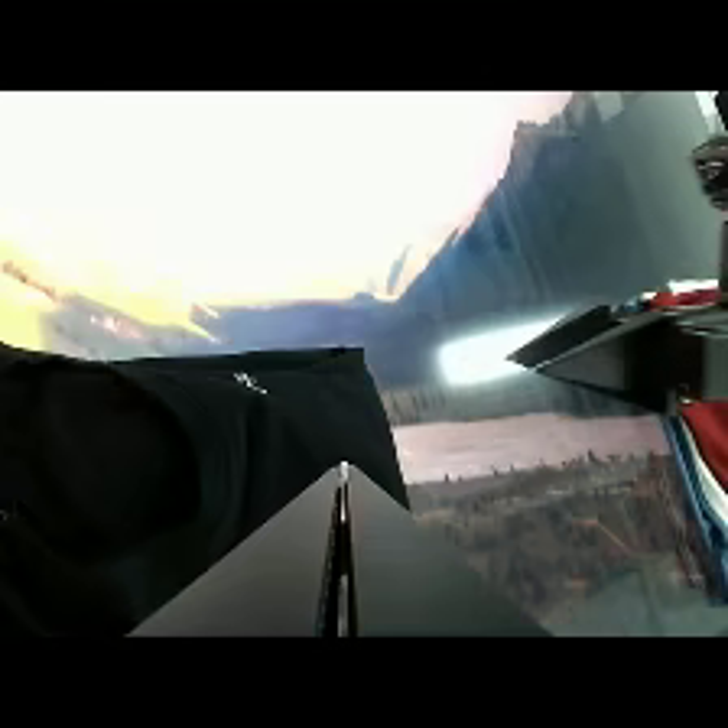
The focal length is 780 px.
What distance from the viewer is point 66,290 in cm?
51.0

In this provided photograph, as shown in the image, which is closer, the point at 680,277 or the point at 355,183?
the point at 355,183

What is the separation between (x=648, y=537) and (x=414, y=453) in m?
0.308

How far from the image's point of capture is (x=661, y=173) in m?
0.987

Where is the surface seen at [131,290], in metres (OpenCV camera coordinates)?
(-0.143, -0.059, 0.536)

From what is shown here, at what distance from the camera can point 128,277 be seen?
53.7 centimetres

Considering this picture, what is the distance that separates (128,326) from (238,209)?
0.138 m

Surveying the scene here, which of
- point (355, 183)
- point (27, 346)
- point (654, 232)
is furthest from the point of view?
point (654, 232)

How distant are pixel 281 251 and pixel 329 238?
0.052m

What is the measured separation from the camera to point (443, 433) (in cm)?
66.3

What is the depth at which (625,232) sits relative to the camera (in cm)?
90.5

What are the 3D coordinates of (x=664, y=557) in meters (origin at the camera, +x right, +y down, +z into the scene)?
(0.331, 0.185, 0.796)

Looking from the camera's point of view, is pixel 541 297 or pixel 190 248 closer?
pixel 190 248

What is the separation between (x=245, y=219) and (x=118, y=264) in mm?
114

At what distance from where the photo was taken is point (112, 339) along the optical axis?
518 mm

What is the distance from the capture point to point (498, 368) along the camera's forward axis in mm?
723

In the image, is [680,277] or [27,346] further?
[680,277]

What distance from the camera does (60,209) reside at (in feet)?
1.713

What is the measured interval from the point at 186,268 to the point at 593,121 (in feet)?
1.946

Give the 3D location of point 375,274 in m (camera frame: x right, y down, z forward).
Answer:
(0.030, -0.087, 0.666)

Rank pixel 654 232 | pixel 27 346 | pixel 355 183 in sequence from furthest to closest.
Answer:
pixel 654 232 → pixel 355 183 → pixel 27 346

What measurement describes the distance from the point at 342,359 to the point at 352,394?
0.099 feet

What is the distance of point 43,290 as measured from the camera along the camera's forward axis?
1.644 ft
